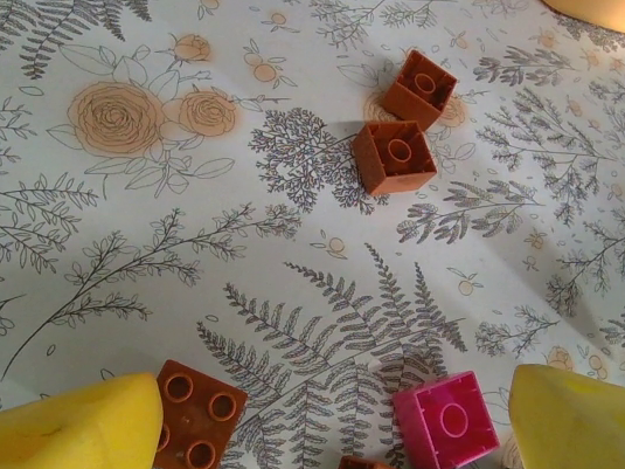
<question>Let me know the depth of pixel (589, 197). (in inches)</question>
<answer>11.6 in</answer>
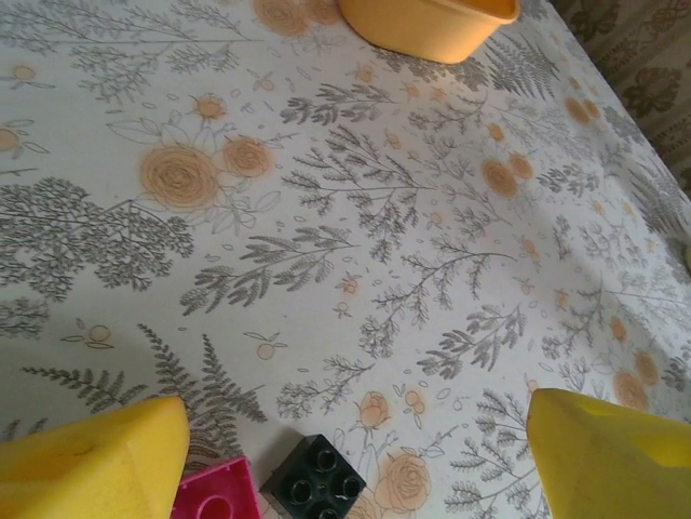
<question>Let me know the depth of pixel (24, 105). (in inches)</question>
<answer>8.0 in</answer>
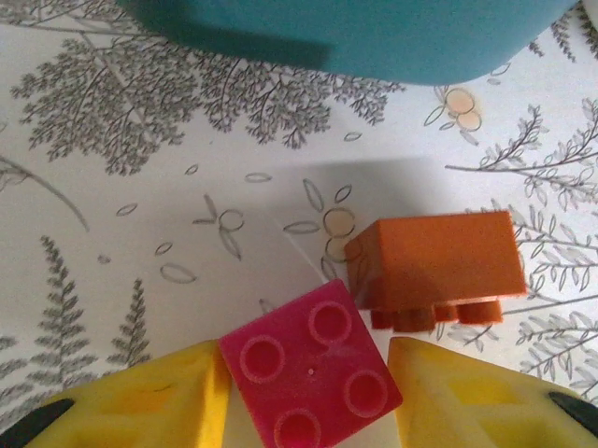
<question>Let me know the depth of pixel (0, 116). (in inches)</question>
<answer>4.1 in</answer>
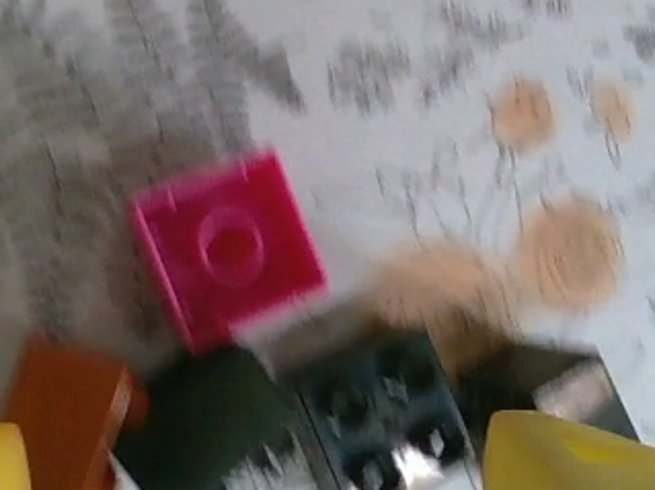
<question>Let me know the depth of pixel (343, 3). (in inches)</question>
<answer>7.6 in</answer>
